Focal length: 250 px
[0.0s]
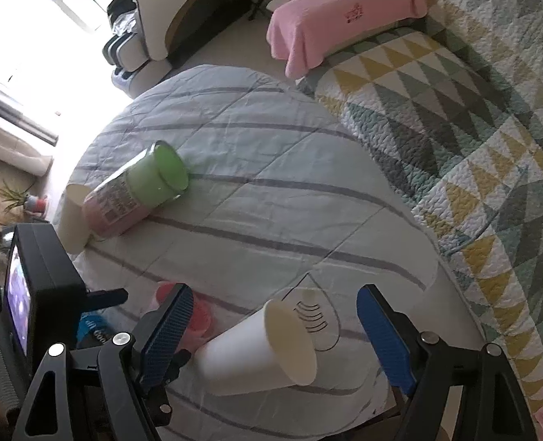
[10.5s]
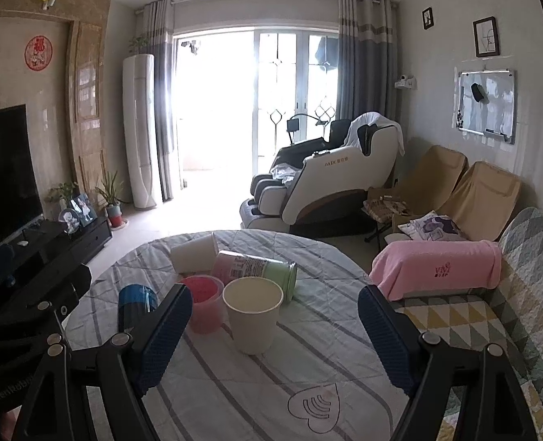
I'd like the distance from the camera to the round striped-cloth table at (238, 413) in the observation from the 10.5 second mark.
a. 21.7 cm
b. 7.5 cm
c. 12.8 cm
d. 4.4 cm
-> a
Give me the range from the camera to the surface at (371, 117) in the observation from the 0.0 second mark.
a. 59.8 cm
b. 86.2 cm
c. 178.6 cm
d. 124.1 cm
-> a
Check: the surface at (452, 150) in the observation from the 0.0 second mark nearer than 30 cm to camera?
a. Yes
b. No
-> b
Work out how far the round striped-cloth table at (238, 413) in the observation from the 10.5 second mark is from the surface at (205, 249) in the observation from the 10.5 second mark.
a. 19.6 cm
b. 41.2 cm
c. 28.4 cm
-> c
